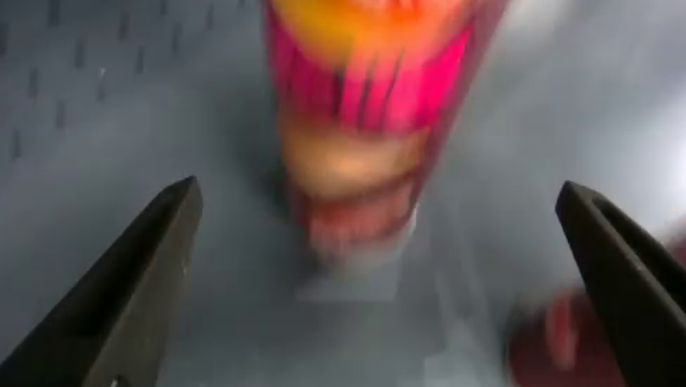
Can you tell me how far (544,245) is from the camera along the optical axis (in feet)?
0.711

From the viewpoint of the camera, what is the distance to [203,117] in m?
0.255

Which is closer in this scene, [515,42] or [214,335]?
[214,335]

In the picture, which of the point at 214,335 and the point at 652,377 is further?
the point at 214,335

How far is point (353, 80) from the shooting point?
106mm

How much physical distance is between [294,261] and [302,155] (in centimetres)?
8.9

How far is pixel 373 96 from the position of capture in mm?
110

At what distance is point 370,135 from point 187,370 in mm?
139

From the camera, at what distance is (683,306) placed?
8.5 centimetres

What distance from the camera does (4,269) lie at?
0.214 m

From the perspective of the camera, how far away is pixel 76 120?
0.250 metres

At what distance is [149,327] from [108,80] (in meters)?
0.205

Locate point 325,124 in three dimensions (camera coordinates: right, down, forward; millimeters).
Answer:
(-4, -18, 123)

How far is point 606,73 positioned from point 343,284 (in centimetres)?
20.2

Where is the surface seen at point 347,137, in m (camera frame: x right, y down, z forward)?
(0.002, -0.015, 0.125)

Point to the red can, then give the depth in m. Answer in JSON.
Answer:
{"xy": [370, 110], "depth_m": 0.115}

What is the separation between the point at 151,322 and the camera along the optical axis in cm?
9.1
